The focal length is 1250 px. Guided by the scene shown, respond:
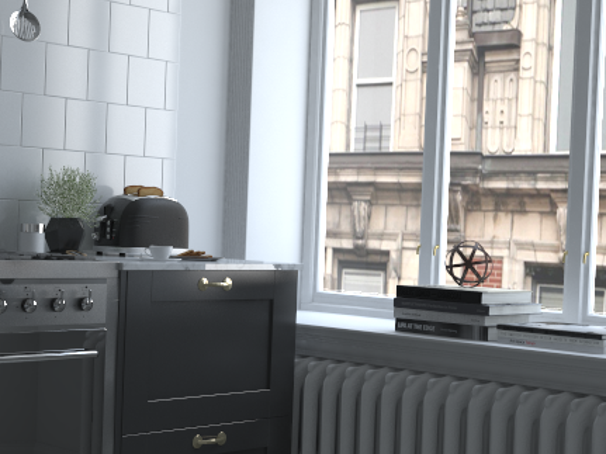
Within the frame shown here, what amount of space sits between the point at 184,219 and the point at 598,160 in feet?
4.32

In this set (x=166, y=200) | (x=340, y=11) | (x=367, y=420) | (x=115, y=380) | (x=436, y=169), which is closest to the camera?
(x=115, y=380)

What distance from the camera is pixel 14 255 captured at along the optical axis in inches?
129

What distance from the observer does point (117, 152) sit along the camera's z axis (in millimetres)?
4135

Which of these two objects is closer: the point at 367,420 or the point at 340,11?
the point at 367,420

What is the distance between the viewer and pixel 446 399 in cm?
355

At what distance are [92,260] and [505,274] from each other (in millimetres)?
1436

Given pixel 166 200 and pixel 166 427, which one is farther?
pixel 166 200

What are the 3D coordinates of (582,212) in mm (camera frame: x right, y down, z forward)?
(861, -42, 3898)

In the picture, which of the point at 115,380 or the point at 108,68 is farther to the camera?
the point at 108,68

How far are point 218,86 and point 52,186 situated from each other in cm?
92

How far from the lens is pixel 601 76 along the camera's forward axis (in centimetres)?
390

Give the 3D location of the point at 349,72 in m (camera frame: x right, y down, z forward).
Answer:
(0.17, -0.57, 4.61)

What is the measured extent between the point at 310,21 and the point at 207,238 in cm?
92

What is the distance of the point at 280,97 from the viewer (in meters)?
4.58

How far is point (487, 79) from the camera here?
4.20m

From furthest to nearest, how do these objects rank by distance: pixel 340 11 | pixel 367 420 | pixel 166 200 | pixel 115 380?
pixel 340 11
pixel 166 200
pixel 367 420
pixel 115 380

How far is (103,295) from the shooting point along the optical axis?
132 inches

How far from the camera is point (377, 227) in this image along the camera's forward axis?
4.50m

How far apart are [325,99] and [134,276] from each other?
150cm

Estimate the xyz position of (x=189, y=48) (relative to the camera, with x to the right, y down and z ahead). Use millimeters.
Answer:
(-399, -624, 4360)

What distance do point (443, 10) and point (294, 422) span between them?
1.48 metres

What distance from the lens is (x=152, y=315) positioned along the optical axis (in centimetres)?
347
